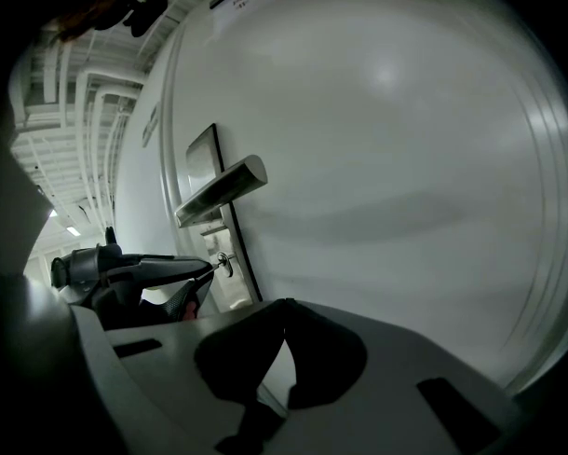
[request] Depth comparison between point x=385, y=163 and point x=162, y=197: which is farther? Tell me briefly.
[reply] Point x=162, y=197 is deeper.
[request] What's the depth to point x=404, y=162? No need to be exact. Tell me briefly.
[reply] That's 0.09 m.
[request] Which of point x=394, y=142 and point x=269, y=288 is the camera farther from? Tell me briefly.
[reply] Point x=269, y=288, by depth.
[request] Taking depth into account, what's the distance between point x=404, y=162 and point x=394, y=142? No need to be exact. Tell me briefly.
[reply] approx 0.02 m
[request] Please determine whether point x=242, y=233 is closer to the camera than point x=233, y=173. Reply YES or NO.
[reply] NO
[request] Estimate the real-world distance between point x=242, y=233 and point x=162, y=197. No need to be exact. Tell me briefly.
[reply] Looks like 0.34 m.
